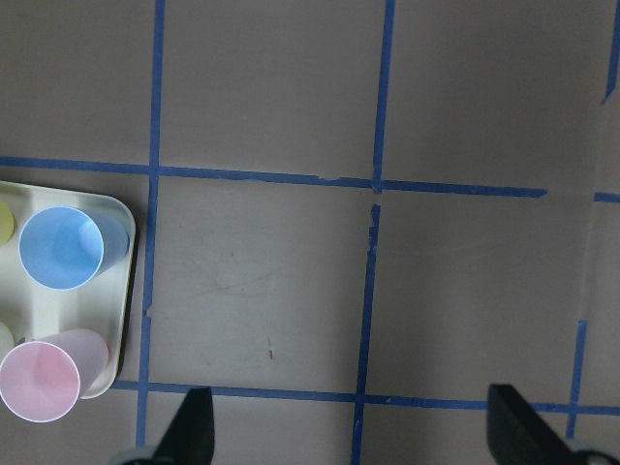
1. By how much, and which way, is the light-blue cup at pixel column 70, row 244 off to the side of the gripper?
Left 26.6 cm
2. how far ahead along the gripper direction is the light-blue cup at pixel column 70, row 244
30.5 cm
